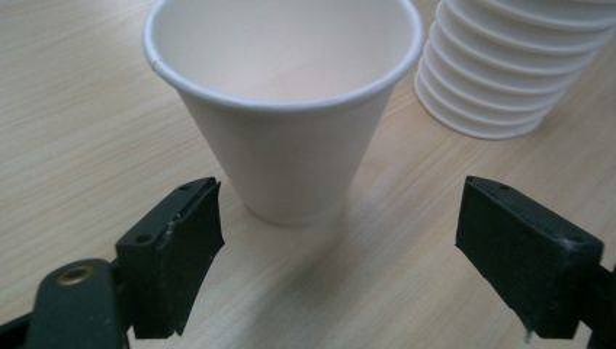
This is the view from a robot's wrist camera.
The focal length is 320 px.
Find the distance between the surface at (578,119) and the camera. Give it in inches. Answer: 8.2
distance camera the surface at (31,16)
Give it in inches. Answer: 10.6
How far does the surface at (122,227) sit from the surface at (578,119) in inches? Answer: 11.3
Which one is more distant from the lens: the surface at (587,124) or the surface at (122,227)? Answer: surface at (587,124)
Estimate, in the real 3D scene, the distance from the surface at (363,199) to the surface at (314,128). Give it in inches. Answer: 3.7
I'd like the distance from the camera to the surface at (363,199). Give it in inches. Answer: 6.8
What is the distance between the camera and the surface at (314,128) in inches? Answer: 3.4
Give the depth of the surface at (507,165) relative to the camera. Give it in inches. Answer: 7.3
